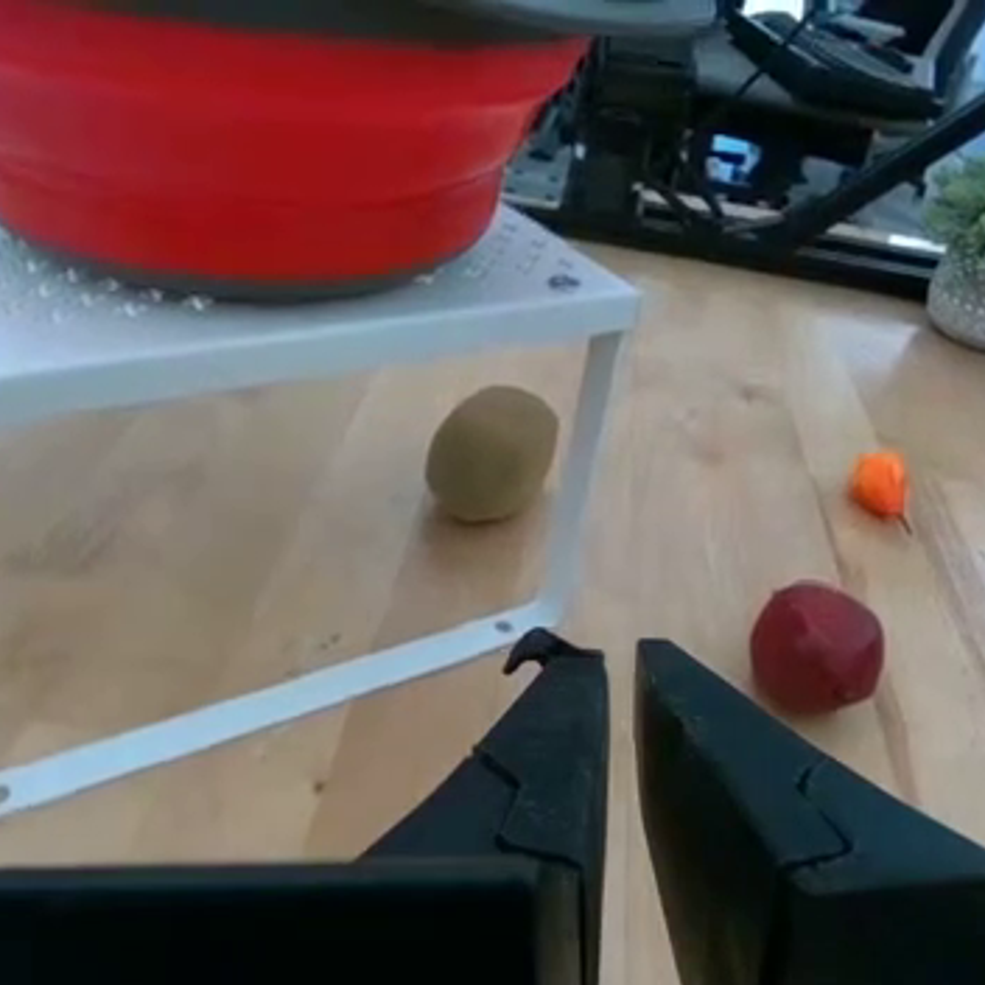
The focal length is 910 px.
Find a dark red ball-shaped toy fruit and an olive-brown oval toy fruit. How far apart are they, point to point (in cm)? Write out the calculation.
Dark red ball-shaped toy fruit: at (818, 631), depth ≈ 31.1 cm
Olive-brown oval toy fruit: at (488, 460), depth ≈ 37.1 cm
Difference in the image plane ≈ 13.2 cm
Depth difference = 37.1 - 31.1 = 6.0 cm
Straight-line distance = √(difference in the image plane² + depth difference²) = √(13.2² + 6.0²) = 14.5 cm
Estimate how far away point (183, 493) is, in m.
0.379
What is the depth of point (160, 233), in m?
0.198
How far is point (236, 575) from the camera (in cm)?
34.4
